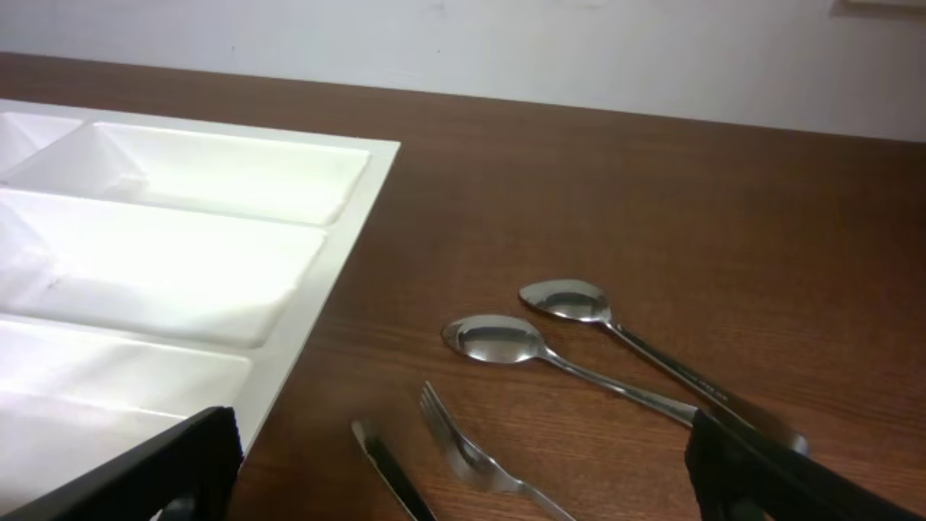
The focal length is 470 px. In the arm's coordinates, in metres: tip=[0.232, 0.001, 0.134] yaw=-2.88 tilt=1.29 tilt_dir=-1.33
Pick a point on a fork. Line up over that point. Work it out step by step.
Fork: pixel (478, 456)
Where the gripper would land: below the picture
Gap right in the picture: about 0.018 m
Gap up in the picture: about 0.069 m
Picture right, in the arm's axes = (cos(yaw), sin(yaw)) = (cos(-2.88), sin(-2.88)) = (-0.966, -0.259)
Picture up, in the arm's axes = (-sin(yaw), cos(yaw)) = (0.259, -0.966)
Move = gap right * picture right + gap up * picture up = 0.018 * (-0.966, -0.259) + 0.069 * (0.259, -0.966) = (0.000, -0.071) m
Target = tip + move = (0.232, 0.001) + (0.000, -0.071) = (0.232, -0.070) m
Distance to move = sqrt(0.000^2 + (-0.071)^2) = 0.071 m
Lined up before the move (within 0.02 m)? 0.071 >= 0.02, so no
